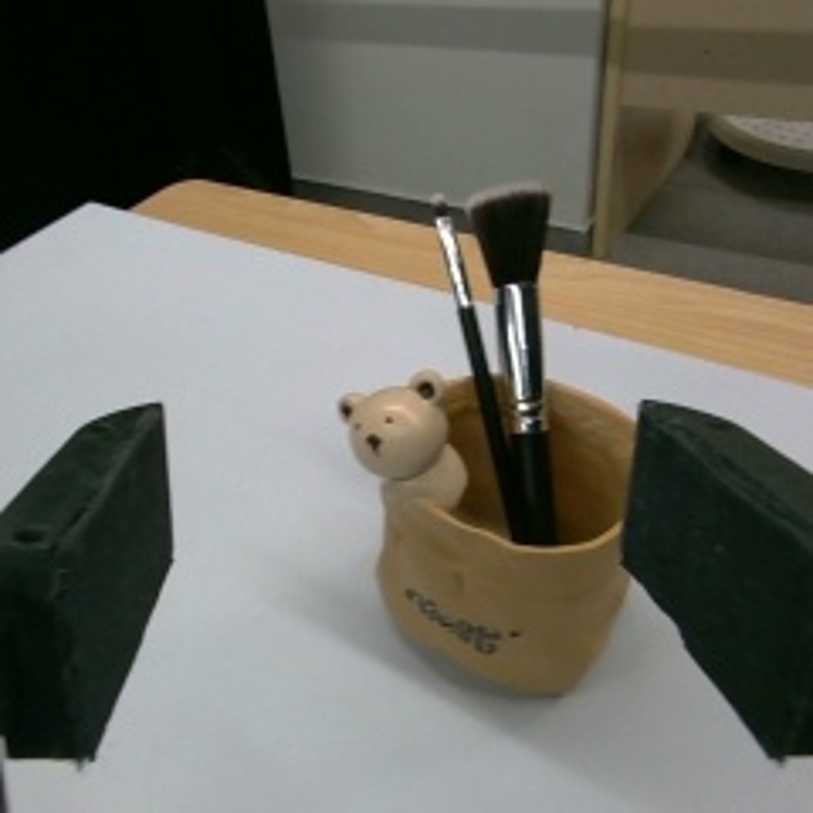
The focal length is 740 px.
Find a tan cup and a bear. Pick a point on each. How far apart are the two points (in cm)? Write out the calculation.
Tan cup: at (506, 604), depth: about 20.4 cm
Bear: at (394, 418), depth: about 19.6 cm
Offset in the image plane: about 6.1 cm
Depth offset = 20.4 - 19.6 = 0.8 cm
Total distance = sqrt(offset in the image plane^2 + depth offset^2) = sqrt(6.1^2 + 0.8^2) = 6.2 cm
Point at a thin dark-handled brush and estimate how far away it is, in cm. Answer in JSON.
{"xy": [506, 211], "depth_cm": 22.1}
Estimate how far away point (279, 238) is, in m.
0.538
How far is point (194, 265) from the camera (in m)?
0.486
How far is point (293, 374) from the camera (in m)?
0.382
